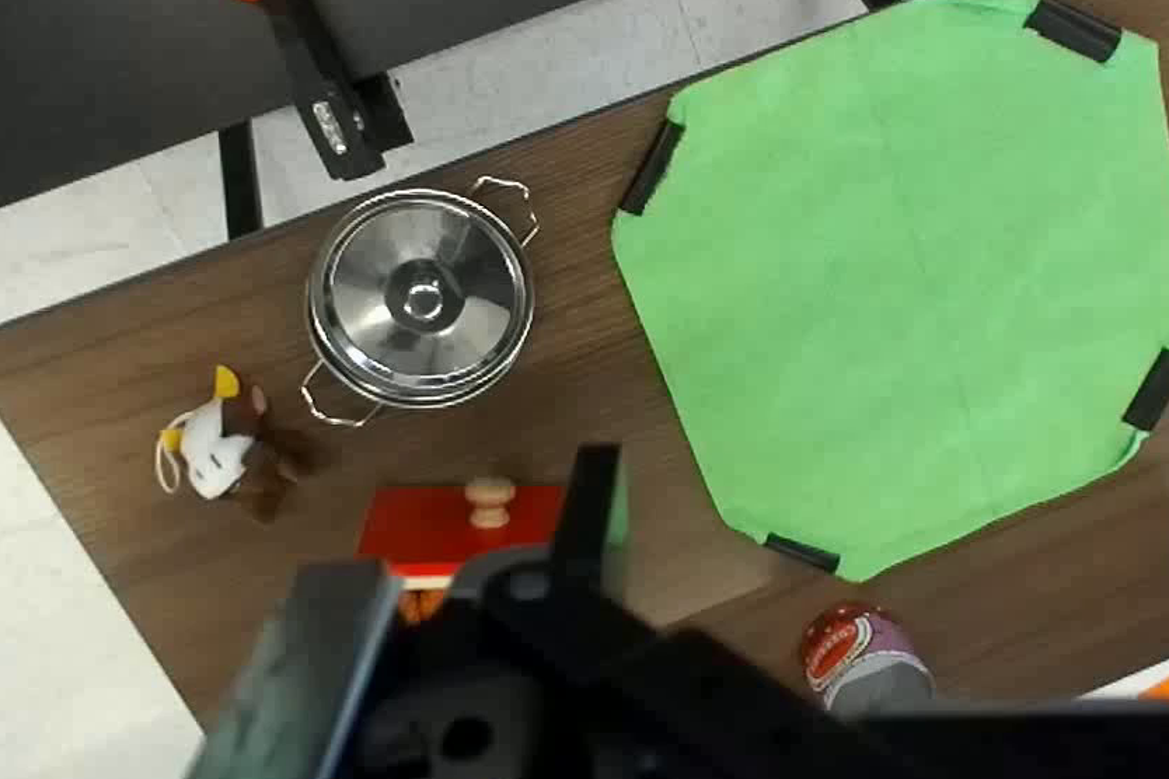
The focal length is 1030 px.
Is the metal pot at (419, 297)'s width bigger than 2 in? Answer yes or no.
Yes
